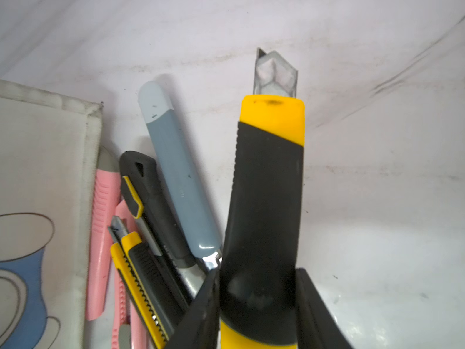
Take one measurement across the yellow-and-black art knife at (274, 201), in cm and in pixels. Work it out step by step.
Actual span ≈ 3.2 cm
Edges: (230, 200), (300, 203)
Span in the image = √((300 - 230)² + (203 - 200)²) = 70 px
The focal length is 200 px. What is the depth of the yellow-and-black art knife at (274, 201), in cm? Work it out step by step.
Distance = focal length · actual span / span in the image = 200 · 3.2 / 70 = 9.1 cm
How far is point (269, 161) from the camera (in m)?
0.089
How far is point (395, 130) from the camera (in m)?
0.134
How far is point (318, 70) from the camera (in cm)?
14.8
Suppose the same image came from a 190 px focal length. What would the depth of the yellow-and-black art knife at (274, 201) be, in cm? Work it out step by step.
Distance = focal length · actual span / span in the image = 190 · 3.2 / 70 = 8.7 cm
